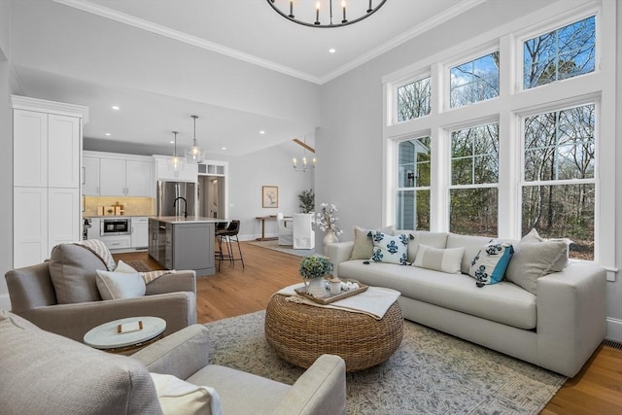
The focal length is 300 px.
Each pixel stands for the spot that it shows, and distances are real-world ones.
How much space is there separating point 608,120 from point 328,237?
146 inches

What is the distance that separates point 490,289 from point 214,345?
238 cm

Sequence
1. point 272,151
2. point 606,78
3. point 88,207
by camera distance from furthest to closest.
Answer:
point 272,151
point 88,207
point 606,78

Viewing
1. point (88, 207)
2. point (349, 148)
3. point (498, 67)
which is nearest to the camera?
point (498, 67)

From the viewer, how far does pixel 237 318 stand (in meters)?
3.14

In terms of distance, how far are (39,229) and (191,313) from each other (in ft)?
9.64

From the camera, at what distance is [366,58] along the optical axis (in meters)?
4.87

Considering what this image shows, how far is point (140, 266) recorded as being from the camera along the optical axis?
18.7 ft

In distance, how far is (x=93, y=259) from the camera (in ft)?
6.77

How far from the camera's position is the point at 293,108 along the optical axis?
17.8 feet

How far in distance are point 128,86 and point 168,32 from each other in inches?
37.6

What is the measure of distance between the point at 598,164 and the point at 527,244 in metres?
1.09

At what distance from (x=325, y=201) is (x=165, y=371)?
4.78 metres

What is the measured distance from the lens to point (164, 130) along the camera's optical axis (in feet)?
21.7

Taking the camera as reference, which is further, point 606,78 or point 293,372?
point 606,78

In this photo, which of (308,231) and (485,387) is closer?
(485,387)

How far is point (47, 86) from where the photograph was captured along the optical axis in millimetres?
3908

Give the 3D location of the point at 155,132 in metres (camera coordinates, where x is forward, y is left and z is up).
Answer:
(6.82, 3.59, 1.72)

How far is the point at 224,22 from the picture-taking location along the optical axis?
3910mm

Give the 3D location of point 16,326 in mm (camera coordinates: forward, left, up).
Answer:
(648, 646, -260)

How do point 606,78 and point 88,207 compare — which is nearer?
point 606,78

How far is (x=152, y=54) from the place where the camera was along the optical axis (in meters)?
4.01

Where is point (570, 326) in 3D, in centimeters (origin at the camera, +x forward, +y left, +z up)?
(201, -176, -80)
